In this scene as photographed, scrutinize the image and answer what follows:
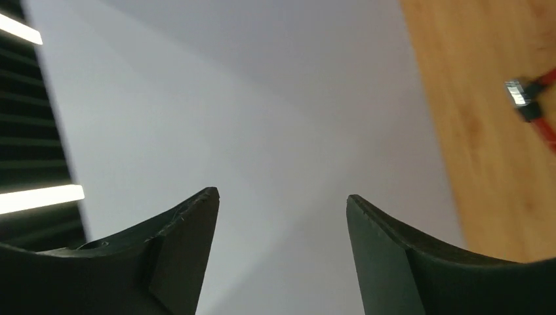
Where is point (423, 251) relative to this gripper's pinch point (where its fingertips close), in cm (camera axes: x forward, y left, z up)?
(-7.6, -3.7, -0.5)

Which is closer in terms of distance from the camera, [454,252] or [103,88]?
[454,252]

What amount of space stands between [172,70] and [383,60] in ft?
1.754

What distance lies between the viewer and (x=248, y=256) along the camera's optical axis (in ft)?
2.372

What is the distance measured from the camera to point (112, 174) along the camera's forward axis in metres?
0.757

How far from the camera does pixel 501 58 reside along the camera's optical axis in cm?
43.0

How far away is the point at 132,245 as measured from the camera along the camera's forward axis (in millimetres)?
73

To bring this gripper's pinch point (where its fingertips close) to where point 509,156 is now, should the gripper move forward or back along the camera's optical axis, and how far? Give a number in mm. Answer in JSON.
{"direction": "forward", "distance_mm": 326}

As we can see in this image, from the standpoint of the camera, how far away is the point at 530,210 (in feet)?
1.510

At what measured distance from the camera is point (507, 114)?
45.0cm

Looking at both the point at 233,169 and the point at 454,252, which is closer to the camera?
the point at 454,252

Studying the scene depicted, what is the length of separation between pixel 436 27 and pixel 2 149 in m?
2.097

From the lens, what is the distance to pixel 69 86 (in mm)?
764

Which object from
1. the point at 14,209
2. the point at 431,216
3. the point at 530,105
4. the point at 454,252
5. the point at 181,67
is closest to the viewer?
the point at 454,252

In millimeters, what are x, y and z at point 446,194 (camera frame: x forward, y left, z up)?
(678, -393, -82)

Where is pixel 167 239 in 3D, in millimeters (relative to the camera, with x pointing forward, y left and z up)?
(86, 35, -24)

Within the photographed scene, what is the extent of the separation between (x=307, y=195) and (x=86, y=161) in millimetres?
604

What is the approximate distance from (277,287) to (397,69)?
0.617m

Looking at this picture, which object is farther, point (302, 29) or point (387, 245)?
point (302, 29)

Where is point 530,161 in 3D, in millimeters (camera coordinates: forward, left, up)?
(430, -380, -2)

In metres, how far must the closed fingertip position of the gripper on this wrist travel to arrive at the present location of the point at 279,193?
0.569

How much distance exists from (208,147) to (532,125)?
25.36 inches

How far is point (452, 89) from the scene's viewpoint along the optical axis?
1.941 feet

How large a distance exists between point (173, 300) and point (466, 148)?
0.663 meters

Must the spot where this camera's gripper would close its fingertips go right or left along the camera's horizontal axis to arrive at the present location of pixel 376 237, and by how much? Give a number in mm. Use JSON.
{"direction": "right", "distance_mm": 34}

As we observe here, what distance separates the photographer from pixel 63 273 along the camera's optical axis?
4.9 centimetres

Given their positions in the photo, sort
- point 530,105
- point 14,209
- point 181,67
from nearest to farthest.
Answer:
point 530,105
point 181,67
point 14,209
